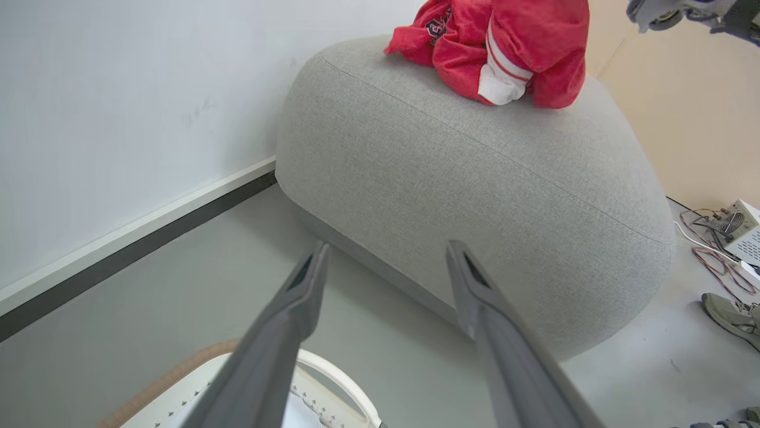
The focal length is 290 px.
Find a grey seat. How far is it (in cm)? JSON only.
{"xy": [474, 179], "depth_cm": 32.8}
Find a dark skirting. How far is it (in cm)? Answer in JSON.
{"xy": [136, 250], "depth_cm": 43.0}
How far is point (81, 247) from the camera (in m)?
0.356
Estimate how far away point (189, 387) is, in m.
0.252
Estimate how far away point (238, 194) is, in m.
0.566
